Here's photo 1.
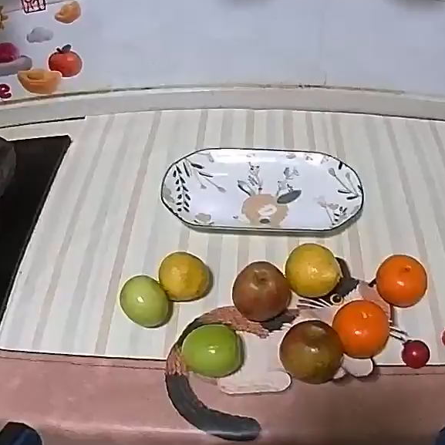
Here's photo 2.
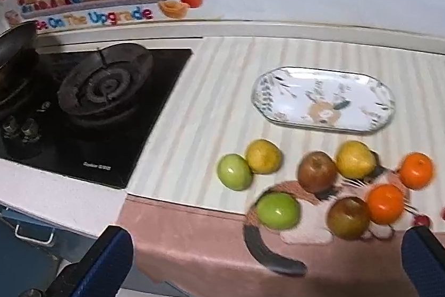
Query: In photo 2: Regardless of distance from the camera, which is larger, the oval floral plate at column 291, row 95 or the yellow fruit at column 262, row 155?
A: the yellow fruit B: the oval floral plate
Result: B
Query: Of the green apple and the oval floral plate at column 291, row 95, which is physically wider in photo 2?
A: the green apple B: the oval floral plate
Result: B
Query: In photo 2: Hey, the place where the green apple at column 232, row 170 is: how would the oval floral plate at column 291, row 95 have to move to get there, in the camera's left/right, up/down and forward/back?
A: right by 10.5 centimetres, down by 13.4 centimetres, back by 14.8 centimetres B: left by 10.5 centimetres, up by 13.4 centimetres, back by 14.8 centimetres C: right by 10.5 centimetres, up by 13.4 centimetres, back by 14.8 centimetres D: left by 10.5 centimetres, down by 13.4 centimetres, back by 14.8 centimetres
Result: D
